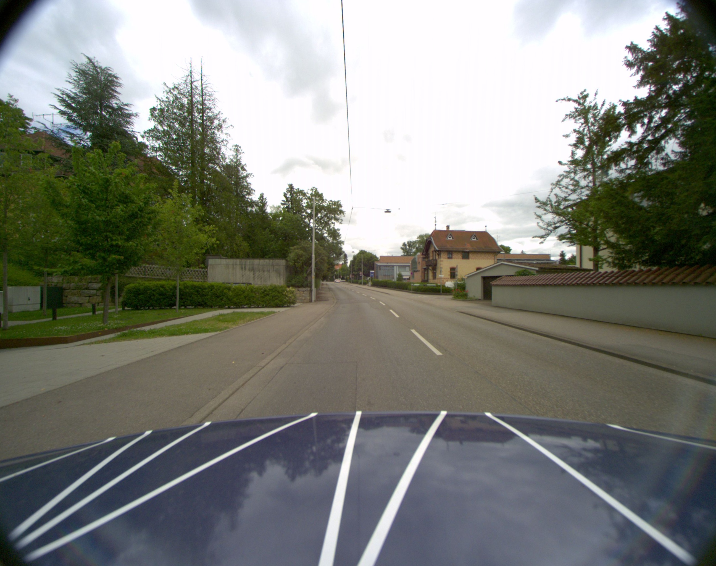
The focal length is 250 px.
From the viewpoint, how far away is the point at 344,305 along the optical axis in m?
19.4

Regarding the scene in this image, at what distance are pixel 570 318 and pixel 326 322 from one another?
32.5ft

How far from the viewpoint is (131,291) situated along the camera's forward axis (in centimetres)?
1477

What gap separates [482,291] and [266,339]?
19.6m

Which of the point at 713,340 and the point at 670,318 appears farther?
the point at 670,318

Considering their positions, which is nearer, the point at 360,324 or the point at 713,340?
the point at 713,340

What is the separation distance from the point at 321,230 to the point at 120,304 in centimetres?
2972

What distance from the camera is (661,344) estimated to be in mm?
6382

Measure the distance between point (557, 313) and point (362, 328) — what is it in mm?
8286

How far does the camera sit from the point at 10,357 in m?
6.49

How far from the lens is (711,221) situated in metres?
6.73

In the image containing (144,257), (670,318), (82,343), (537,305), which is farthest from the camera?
(537,305)

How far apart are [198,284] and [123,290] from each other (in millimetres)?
3861

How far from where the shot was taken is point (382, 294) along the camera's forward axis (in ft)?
111

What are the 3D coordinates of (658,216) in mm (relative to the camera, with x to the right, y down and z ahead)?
(8337, -1940, 7014)

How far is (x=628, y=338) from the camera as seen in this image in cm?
710

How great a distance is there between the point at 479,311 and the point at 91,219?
17080 mm

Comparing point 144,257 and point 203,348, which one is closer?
point 203,348

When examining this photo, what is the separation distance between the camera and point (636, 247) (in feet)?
25.3

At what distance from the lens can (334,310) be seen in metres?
15.9

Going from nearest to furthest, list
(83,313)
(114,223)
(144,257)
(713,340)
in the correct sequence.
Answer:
1. (713,340)
2. (114,223)
3. (144,257)
4. (83,313)

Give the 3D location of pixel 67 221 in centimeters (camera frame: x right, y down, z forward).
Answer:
(-873, -192, 753)

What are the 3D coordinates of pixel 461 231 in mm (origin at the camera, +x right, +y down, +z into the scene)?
(19544, -10356, 48106)
